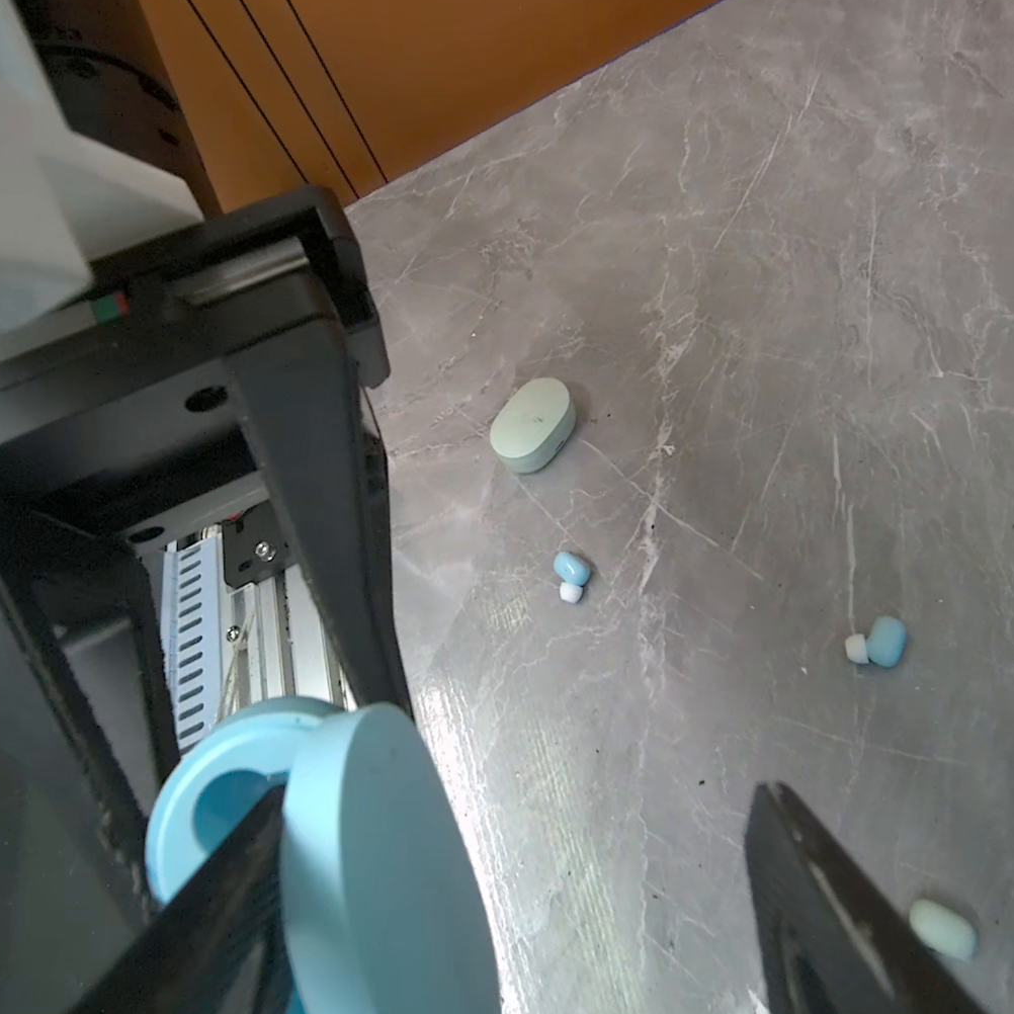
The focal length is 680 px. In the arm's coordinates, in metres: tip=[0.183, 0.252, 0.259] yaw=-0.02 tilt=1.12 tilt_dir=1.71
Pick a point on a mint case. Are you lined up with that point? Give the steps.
Mint case: pixel (531, 427)
Where the gripper would land if lowered straight down: (700, 911)
Offset right in the image ≈ -0.065 m
Offset up in the image ≈ 0.233 m
Image right, in the arm's axes = (cos(yaw), sin(yaw)) = (cos(-0.02), sin(-0.02)) = (1.000, -0.020)
Image up, in the arm's axes = (-sin(yaw), cos(yaw)) = (0.020, 1.000)
Move = offset right * image right + offset up * image up = -0.065 * (1.000, -0.020) + 0.233 * (0.020, 1.000) = (-0.060, 0.234) m
Goal = tip + move = (0.183, 0.252) + (-0.060, 0.234) = (0.123, 0.486) m
Distance to move = sqrt((-0.060)^2 + 0.234^2) = 0.242 m
Lined up (within 0.02 m)? 0.242 >= 0.02, so no
